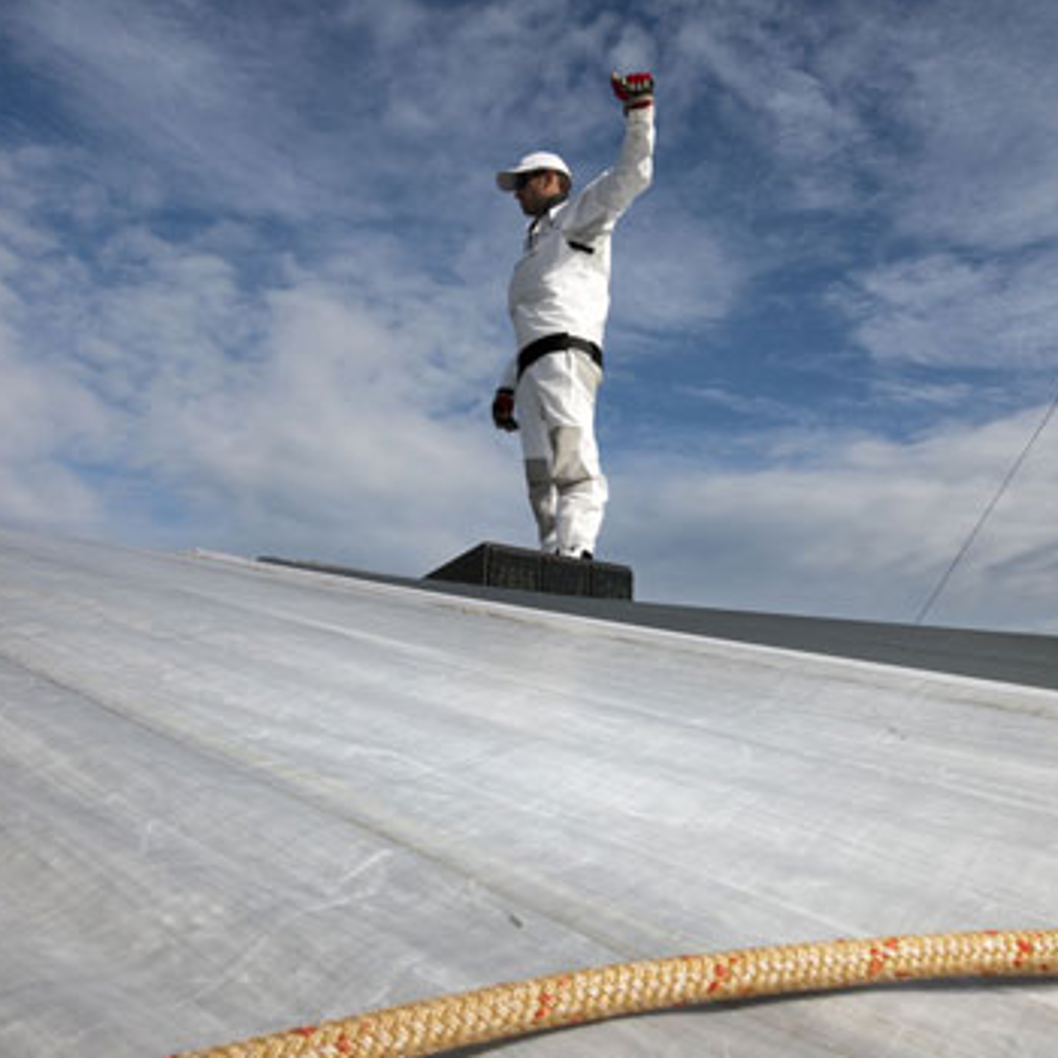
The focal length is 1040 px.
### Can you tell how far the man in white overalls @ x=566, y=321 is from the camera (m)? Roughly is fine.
The camera is 4.30m from the man in white overalls @ x=566, y=321.

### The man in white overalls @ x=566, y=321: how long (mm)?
Best guess, 1981mm.

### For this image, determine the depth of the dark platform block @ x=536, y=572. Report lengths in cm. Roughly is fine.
393cm, roughly.

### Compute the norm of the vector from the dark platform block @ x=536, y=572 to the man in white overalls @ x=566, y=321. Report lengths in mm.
That's roughly 1073mm.

